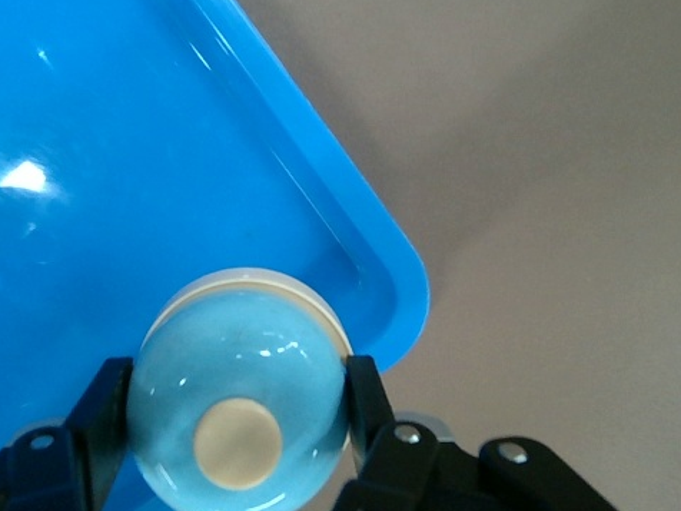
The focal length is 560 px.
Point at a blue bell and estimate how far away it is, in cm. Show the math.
Position in the image: (236, 405)
Opposite edges: (129, 394), (342, 394)
Size in the image = 342 - 129 = 213 px
Real size: about 5.2 cm
Depth = focal length * real size / size in the image = 560 * 5.2 / 213 = 13.7 cm
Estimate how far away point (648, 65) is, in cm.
25.4
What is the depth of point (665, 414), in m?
0.278
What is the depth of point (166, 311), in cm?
15.6
